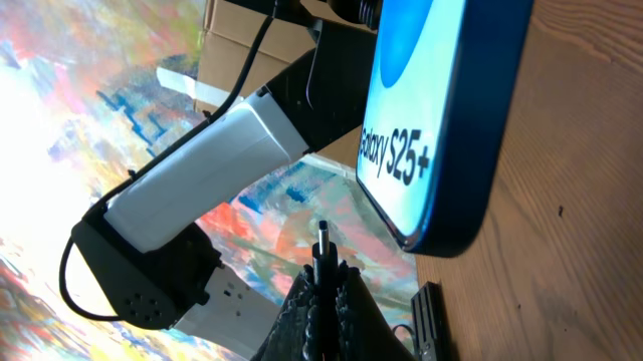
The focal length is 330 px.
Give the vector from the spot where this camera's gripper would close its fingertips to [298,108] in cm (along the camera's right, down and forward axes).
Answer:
(-1.3, -8.1, 12.0)

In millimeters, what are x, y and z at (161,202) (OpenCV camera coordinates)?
(-125, 18, 259)

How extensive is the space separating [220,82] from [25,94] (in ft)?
2.03

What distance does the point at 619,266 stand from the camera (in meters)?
0.29

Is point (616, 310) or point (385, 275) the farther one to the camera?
point (385, 275)

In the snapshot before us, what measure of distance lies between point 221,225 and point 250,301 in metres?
0.80

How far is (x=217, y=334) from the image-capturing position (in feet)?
1.04

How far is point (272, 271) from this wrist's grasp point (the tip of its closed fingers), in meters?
1.16

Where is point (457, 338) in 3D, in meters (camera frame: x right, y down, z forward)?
(0.197, 0.226, 0.457)

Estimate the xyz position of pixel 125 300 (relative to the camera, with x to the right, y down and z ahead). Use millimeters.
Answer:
(-168, 106, 281)

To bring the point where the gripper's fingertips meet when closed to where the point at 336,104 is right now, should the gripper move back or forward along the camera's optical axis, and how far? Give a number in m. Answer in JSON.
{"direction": "forward", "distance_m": 0.116}

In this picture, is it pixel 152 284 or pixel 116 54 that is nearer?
pixel 152 284

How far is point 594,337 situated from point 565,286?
54 millimetres

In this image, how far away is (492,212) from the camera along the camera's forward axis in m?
0.49

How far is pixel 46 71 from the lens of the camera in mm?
886

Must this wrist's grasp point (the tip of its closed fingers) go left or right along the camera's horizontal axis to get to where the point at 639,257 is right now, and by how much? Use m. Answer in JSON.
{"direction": "right", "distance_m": 0.272}

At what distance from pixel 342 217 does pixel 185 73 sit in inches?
23.32

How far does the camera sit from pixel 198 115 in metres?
0.89

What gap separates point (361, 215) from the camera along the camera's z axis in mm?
987

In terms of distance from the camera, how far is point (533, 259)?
38.0 centimetres

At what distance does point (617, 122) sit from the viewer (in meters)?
0.34

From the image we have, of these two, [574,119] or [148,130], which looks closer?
[574,119]

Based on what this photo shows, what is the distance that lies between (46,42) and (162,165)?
35.59 inches

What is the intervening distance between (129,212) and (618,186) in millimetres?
448

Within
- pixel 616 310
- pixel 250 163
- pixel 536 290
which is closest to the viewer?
pixel 250 163

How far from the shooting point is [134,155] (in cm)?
100.2

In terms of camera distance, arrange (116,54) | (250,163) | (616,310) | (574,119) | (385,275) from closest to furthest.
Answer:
(250,163), (616,310), (574,119), (116,54), (385,275)
